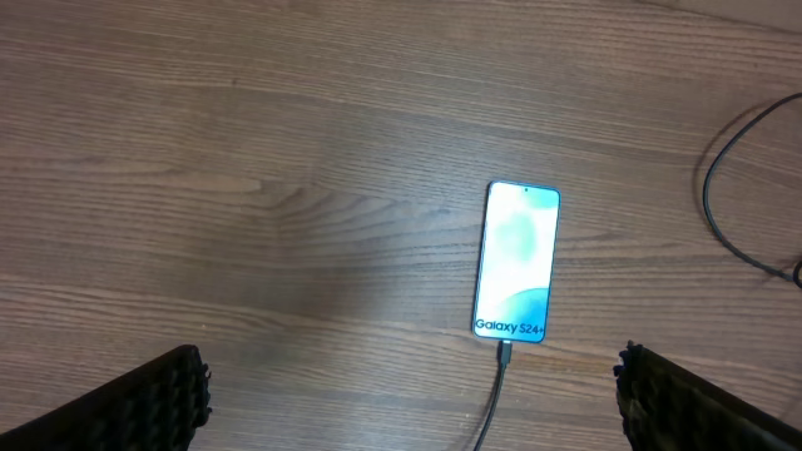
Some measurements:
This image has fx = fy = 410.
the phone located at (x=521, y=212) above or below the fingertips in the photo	above
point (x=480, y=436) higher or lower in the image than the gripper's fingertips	lower
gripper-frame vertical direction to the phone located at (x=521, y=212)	down
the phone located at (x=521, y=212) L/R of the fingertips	right
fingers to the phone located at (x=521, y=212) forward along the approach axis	12.0 inches
